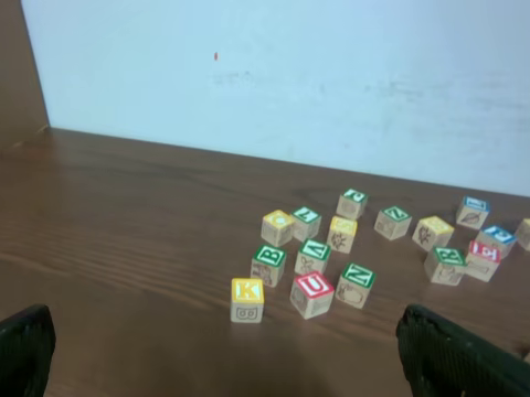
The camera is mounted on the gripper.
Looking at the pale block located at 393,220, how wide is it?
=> 1.7 inches
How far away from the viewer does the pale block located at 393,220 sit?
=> 17.7 inches
